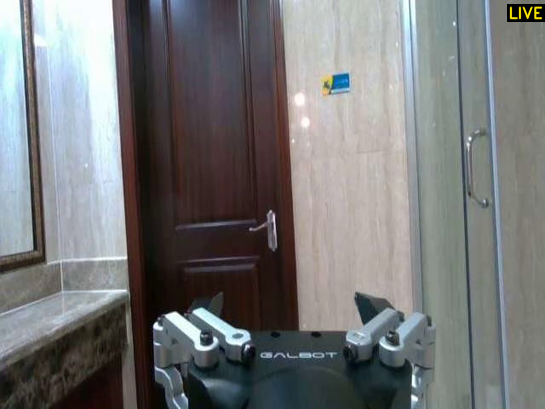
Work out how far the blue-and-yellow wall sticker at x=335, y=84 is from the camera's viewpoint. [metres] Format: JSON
{"estimate_m": 1.28}
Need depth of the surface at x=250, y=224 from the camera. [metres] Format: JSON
{"estimate_m": 1.44}
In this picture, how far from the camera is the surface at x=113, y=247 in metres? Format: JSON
{"estimate_m": 1.45}
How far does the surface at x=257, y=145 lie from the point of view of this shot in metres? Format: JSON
{"estimate_m": 1.43}
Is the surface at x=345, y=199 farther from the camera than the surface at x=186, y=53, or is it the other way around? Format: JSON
{"estimate": "surface at x=186, y=53"}
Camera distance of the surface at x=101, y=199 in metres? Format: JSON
{"estimate_m": 1.46}
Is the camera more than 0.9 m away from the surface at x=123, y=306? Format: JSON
{"estimate": true}
